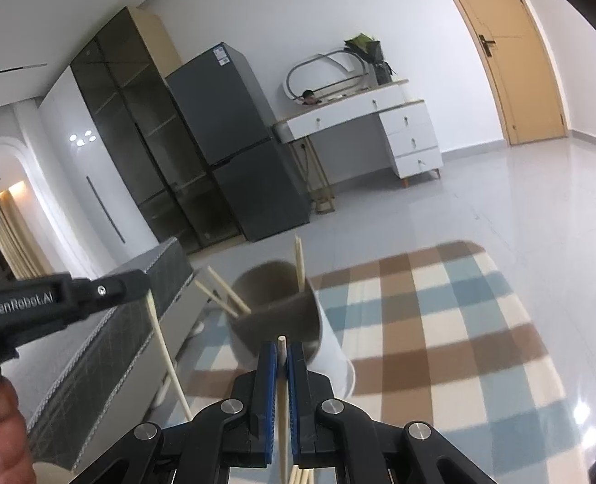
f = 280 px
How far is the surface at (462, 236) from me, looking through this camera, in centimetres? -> 109.5 cm
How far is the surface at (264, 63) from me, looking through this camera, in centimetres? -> 189.3 cm
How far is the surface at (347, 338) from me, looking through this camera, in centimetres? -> 40.4 cm
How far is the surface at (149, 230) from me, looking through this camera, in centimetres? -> 217.4 cm
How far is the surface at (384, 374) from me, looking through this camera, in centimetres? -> 31.8 cm
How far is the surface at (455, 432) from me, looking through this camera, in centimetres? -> 20.7 cm
